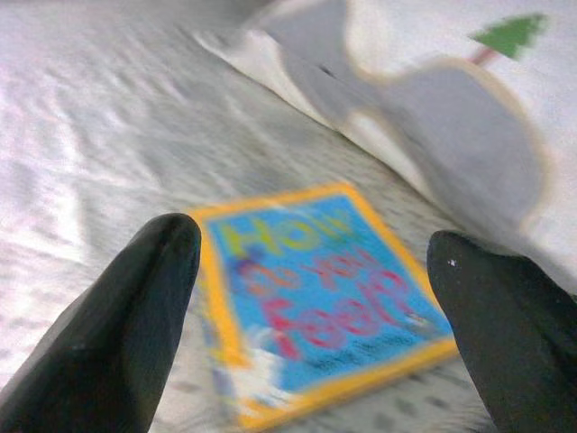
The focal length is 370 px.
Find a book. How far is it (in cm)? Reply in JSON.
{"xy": [320, 299], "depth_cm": 25.5}
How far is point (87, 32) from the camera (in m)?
0.73
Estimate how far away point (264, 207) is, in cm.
32.9
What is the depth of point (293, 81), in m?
0.47
